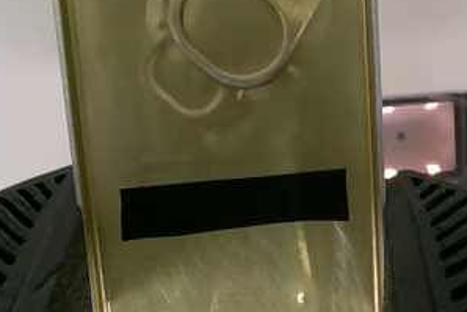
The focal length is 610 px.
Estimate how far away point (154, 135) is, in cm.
11.1
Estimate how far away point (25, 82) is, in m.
0.26
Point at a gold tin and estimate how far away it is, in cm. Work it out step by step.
Pixel: (224, 132)
Edge pixels: (70, 153), (380, 133)
Apparent size = sqrt((380 - 70)^2 + (153 - 133)^2) = 311 px
Real size ≈ 5.7 cm
Depth = focal length * real size / apparent size = 610 * 5.7 / 311 = 11.2 cm
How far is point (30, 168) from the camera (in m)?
0.26
